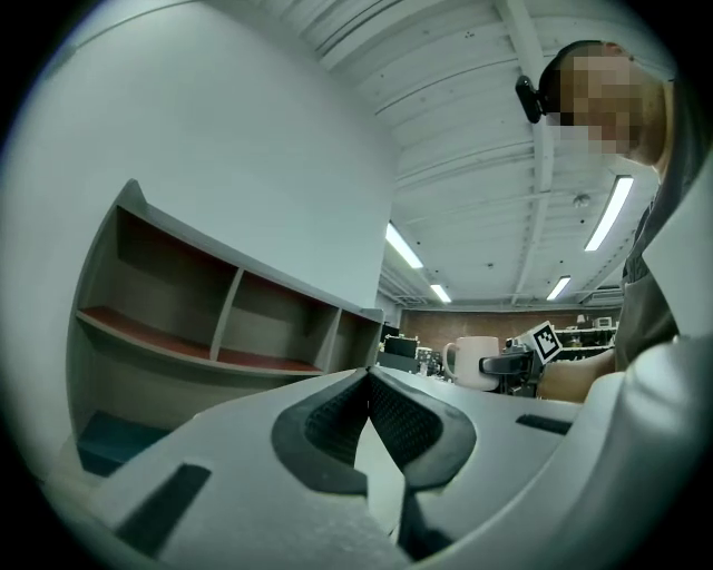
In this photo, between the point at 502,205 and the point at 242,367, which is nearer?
the point at 242,367

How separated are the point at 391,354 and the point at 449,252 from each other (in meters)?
2.102

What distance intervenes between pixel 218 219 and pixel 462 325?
576.1cm

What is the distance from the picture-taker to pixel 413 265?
2.663 meters

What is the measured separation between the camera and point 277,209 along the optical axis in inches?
20.28

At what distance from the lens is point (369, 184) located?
0.919 metres

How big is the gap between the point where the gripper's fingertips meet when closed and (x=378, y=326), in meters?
0.611

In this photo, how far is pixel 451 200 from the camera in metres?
1.794

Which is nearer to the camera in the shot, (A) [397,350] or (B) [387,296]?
(A) [397,350]

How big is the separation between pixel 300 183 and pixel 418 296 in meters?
4.870

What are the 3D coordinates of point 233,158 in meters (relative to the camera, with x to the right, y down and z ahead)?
(-0.398, -0.403, 0.385)

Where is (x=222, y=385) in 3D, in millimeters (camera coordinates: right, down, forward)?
(-378, 281, 349)

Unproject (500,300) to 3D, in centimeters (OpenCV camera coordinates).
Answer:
(416.4, 44.4, 406.7)

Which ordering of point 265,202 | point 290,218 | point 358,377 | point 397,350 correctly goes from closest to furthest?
point 358,377 < point 265,202 < point 290,218 < point 397,350

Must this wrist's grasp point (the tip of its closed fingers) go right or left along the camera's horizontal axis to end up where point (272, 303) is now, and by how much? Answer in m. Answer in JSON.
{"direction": "left", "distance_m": 0.278}

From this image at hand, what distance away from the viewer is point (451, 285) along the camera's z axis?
411.4 cm

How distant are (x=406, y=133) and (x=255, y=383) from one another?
2004mm

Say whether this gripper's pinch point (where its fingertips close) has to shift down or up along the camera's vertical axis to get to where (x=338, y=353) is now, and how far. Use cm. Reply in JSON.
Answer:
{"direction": "down", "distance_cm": 24.2}

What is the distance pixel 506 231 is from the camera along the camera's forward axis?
189.9cm

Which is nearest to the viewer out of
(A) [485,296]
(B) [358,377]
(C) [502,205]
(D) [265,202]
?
(B) [358,377]

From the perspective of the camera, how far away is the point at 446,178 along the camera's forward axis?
153.7 cm

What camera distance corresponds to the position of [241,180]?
0.414m

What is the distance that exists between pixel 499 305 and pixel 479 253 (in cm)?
281.9

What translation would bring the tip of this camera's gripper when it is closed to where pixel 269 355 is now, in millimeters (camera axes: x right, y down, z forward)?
(-287, 168, 357)

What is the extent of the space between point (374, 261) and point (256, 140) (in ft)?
2.515

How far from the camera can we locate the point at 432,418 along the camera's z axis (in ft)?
0.174

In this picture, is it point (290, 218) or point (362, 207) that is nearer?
point (290, 218)
